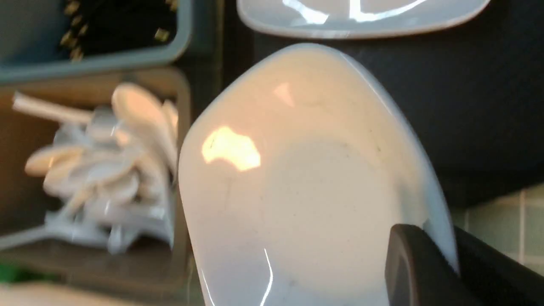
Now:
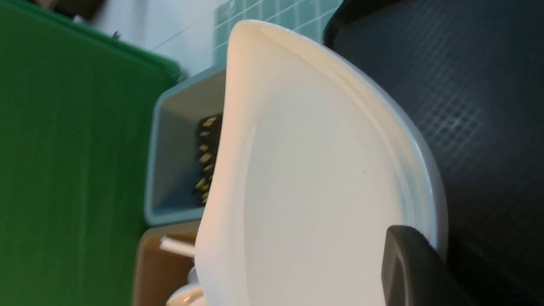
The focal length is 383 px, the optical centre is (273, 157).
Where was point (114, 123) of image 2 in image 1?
out of view
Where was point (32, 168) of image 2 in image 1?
out of view
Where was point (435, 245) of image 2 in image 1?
on the gripper
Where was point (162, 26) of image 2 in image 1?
out of view
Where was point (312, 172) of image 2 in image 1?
out of view
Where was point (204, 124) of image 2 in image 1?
out of view
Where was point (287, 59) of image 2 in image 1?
out of view
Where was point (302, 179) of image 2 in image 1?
out of view
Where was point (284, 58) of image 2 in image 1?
out of view
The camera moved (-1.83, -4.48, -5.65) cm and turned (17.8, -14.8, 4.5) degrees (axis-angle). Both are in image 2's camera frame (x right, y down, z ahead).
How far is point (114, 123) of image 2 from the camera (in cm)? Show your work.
In image 1: out of view, so can't triangulate
Depth by eye ≈ 60.1 cm
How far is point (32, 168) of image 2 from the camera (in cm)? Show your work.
In image 1: out of view, so can't triangulate
Depth by eye ≈ 50.7 cm
